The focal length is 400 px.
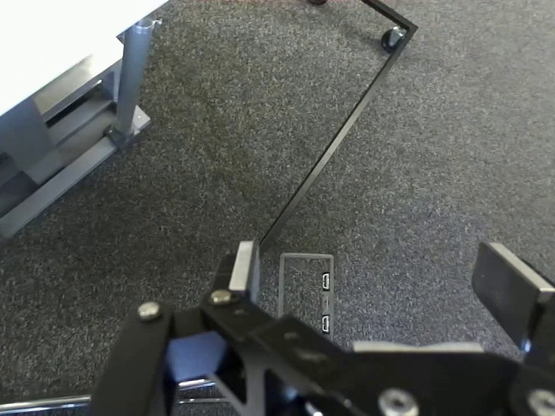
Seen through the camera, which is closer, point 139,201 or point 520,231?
point 139,201

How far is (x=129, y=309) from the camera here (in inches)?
45.27

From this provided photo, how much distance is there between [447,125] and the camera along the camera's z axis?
171.9cm

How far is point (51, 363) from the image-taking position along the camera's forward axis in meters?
1.06

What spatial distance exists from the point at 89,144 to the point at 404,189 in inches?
45.24

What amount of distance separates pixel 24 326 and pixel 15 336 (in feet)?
0.10

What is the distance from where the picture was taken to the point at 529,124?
191.1 cm

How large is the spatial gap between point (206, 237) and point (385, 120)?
0.87m

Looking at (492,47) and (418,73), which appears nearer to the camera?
(418,73)

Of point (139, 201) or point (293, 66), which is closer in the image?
point (139, 201)

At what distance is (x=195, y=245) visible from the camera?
49.02 inches

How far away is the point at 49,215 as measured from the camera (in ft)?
3.61

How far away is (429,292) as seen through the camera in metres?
1.58

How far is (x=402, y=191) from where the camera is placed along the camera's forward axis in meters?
1.58

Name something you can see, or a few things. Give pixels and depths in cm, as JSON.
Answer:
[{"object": "caster", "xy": [393, 39], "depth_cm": 161.7}, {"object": "dark bar", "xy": [329, 147], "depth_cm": 147.0}, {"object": "floor box", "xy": [306, 292], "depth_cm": 137.6}, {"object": "carpet", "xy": [403, 173], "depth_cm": 159.9}]

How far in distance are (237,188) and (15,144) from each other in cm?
69.4

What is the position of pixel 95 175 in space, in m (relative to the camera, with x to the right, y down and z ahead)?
(-0.526, -0.095, 1.160)

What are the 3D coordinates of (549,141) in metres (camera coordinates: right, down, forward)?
(1.361, -0.331, 1.947)
